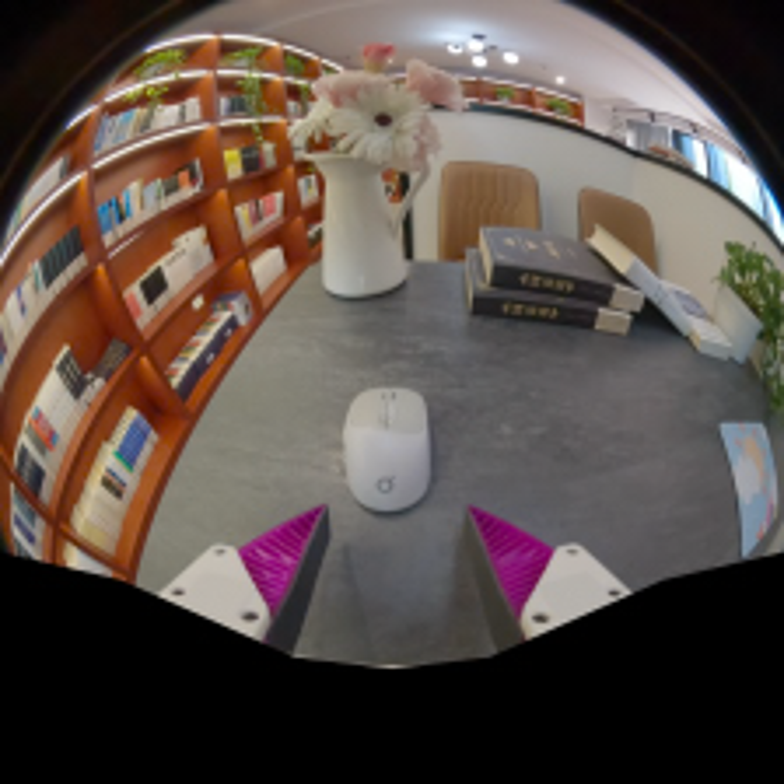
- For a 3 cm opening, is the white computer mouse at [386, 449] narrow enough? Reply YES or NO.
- NO
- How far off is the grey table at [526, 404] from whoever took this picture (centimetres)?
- 26.5 cm
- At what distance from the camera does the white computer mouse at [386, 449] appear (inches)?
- 8.0 in
